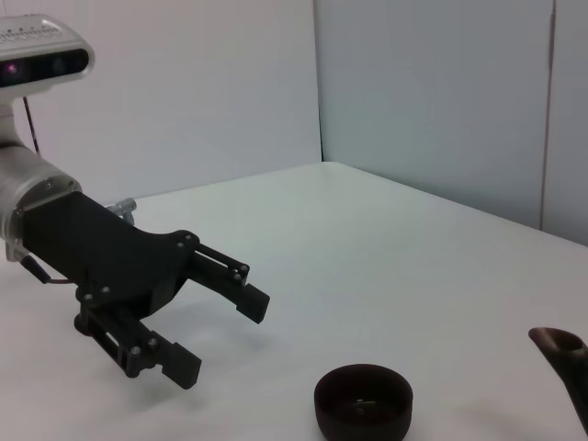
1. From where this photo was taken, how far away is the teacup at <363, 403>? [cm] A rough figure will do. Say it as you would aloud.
Thirty-two centimetres
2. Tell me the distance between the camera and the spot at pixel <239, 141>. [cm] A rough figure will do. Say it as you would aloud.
Eighty-one centimetres
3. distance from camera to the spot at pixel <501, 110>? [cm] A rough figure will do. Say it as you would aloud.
Fifty-eight centimetres
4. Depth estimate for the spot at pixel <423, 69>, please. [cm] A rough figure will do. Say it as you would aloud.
Sixty-six centimetres
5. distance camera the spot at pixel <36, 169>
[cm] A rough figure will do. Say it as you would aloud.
Thirty-three centimetres
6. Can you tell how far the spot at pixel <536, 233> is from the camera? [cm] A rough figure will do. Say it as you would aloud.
Fifty-five centimetres
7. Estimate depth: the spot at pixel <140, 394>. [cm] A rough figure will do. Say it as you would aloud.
Thirty-five centimetres
